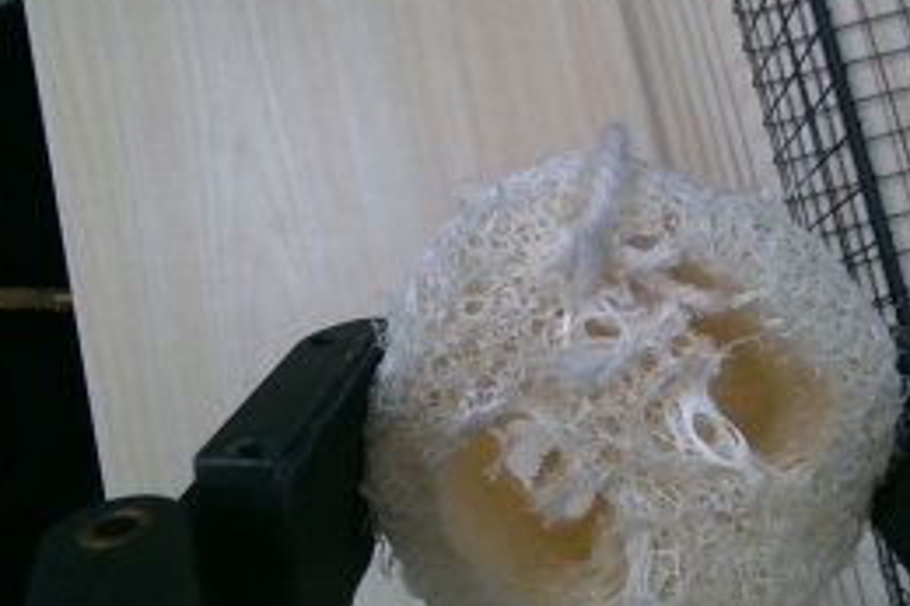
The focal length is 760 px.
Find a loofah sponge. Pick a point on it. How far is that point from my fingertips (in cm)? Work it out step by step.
Where the fingertips would meet: at (608, 355), depth ≈ 11.2 cm
Loofah sponge: at (635, 415), depth ≈ 7.3 cm
Forward = object depth - fingertip depth = 7.3 - 11.2 = -3.9 cm
Right of the fingertips ≈ 0.0 cm
Down from the fingertips ≈ 0.3 cm
Straight-line distance = √(forward² + right² + down²) = √((-3.9)² + 0.0² + 0.3²) = 3.9 cm
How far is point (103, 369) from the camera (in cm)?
25.8
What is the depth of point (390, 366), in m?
0.08
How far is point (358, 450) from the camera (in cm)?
8.2
